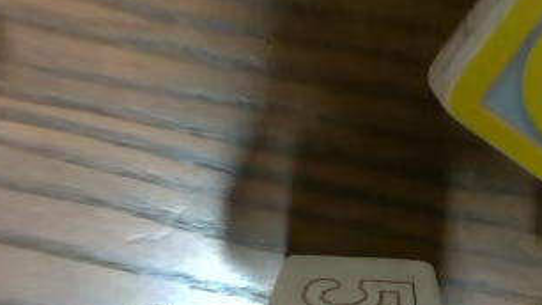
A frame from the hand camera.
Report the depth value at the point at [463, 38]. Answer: 8.9 cm
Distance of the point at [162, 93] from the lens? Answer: 11.3 cm
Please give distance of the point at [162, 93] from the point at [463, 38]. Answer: 5.7 cm
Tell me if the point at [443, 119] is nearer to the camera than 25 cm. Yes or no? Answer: yes
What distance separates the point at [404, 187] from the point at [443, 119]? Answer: 1.5 cm
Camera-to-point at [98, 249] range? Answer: 12.3 cm
